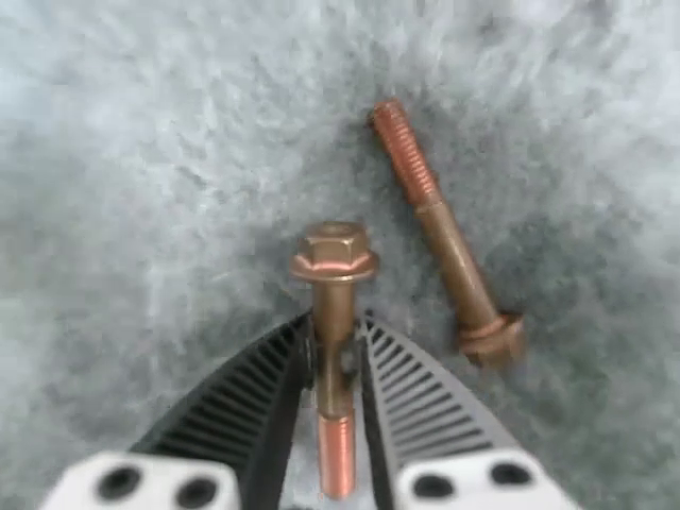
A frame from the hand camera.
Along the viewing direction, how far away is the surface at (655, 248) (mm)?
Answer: About 123 mm from the camera.
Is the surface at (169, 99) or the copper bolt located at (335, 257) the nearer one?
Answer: The copper bolt located at (335, 257) is nearer the lens.
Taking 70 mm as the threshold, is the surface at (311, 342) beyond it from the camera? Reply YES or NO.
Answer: YES
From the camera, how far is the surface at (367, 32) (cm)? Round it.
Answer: I'd estimate 12 cm.
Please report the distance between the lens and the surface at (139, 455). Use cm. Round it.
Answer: 8 cm from the camera.
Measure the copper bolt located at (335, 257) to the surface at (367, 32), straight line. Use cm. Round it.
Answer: Roughly 6 cm in a straight line.
